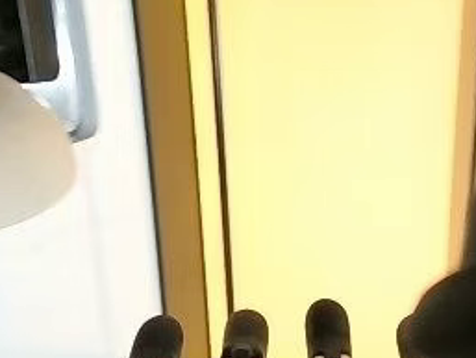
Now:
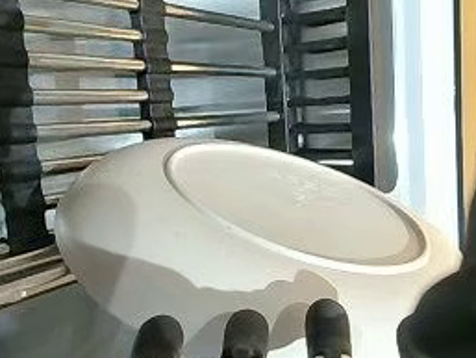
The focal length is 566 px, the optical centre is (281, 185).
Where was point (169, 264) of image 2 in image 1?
out of view
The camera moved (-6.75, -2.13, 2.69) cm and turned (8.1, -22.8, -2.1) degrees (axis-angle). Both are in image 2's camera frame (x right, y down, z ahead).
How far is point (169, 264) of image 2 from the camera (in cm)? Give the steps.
Same point in image 1: out of view, so can't triangulate
Estimated depth ≈ 16.0 cm
